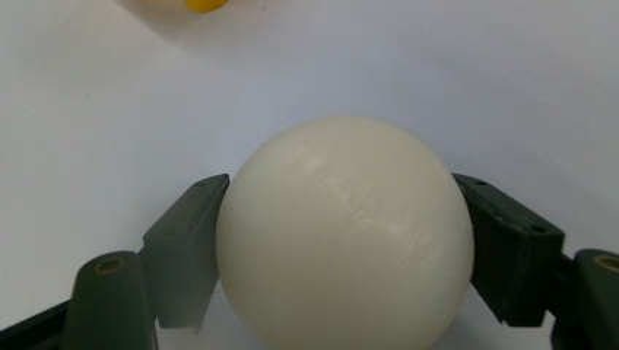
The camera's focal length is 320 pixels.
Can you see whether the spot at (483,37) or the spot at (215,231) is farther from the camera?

The spot at (483,37)

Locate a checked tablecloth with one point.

I don't see a checked tablecloth.

